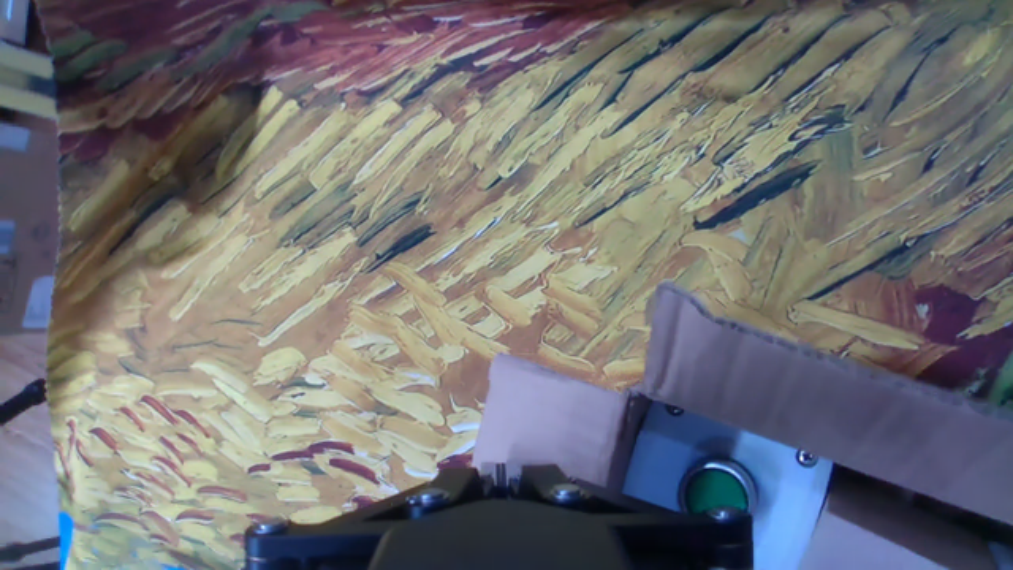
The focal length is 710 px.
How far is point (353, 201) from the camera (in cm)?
43.8
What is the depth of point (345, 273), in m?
0.44
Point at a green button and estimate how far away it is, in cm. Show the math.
Position in the image: (716, 490)
Edge pixels: (685, 491), (744, 489)
Apparent size = sqrt((744 - 685)**2 + (491 - 489)**2) = 59 px
True size ~ 2.2 cm
Depth = focal length * true size / apparent size = 710 * 2.2 / 59 = 26.5 cm
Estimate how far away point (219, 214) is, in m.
0.47
